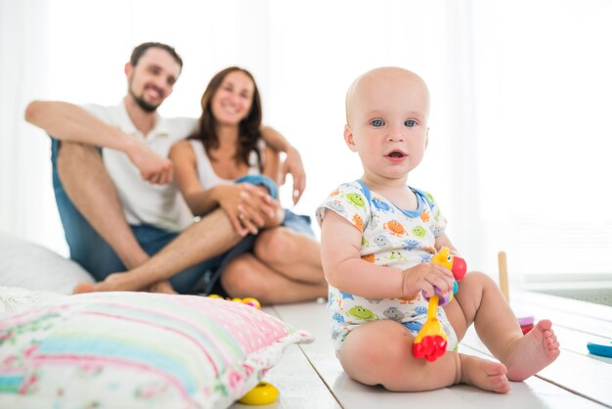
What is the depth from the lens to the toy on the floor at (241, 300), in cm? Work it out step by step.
Opposite edges: (209, 294), (261, 307)
Actual span parallel to the image plane ~ 16.6 cm
Apparent span = sqrt((261 - 209)**2 + (307 - 294)**2) = 54 px
Focal length ~ 580 px
Distance from the camera = focal length * actual span / apparent span = 580 * 16.6 / 54 = 178.3 cm
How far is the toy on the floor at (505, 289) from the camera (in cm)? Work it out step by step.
Opposite edges: (497, 254), (530, 330)
Actual span parallel to the image plane ~ 24.5 cm
Apparent span = sqrt((530 - 497)**2 + (330 - 254)**2) = 83 px
Distance from the camera = focal length * actual span / apparent span = 580 * 24.5 / 83 = 171.2 cm
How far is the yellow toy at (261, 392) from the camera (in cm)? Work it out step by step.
Opposite edges: (244, 404), (270, 383)
Actual span parallel to the image plane ~ 5.0 cm
Apparent span = sqrt((270 - 244)**2 + (404 - 383)**2) = 33 px
Distance from the camera = focal length * actual span / apparent span = 580 * 5.0 / 33 = 87.9 cm
